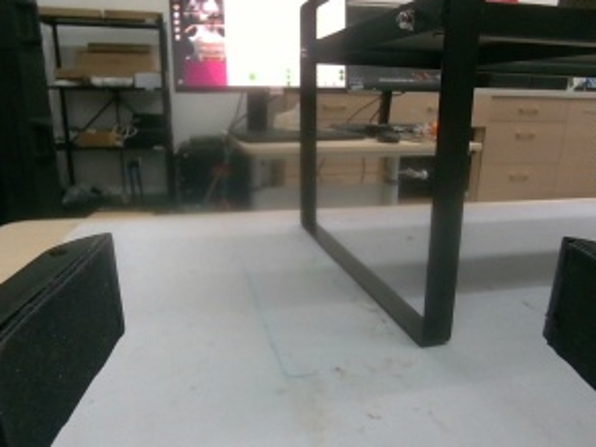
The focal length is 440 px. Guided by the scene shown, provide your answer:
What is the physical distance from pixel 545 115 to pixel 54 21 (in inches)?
118.95

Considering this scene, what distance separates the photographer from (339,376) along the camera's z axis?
0.612ft

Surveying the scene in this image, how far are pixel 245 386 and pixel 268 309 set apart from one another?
68mm

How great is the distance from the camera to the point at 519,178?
284.9 cm

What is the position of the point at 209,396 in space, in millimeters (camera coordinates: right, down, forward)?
(-35, 68, 172)

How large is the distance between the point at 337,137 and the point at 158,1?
78.79 inches

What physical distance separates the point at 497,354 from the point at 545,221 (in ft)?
0.91

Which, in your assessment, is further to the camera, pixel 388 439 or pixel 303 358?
pixel 303 358

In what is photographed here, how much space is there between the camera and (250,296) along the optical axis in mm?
256

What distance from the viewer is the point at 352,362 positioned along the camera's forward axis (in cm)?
19.6

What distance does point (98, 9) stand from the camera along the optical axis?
2.71m

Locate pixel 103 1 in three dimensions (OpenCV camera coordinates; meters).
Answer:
(-1.218, -1.390, 2.704)

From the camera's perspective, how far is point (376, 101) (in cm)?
190.4

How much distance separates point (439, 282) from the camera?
0.20m

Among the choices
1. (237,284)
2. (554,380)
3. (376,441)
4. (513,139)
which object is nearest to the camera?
(376,441)

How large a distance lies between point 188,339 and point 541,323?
0.18 m

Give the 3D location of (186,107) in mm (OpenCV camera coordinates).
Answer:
(-776, -811, 3058)

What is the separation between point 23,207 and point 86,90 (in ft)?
3.93

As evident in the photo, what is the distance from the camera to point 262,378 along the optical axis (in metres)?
0.18

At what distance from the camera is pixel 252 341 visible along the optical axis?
0.21m

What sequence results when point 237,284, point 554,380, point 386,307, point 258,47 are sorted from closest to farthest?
point 554,380 < point 386,307 < point 237,284 < point 258,47

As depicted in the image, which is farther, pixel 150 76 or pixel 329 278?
pixel 150 76

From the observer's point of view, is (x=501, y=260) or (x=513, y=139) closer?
(x=501, y=260)
